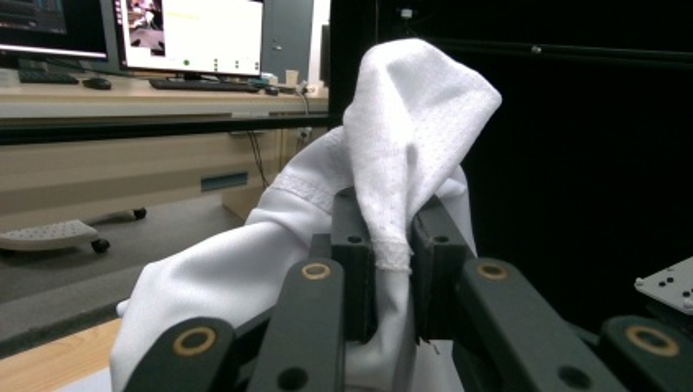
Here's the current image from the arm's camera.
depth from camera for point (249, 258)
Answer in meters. Estimated at 0.12 meters.
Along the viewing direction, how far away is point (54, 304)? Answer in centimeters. Around 126 centimeters.
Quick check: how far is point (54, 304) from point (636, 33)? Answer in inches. It comes to 79 inches.
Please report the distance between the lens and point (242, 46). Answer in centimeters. 169 centimeters or so.
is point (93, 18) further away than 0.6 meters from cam Yes
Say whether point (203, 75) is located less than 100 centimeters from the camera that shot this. No
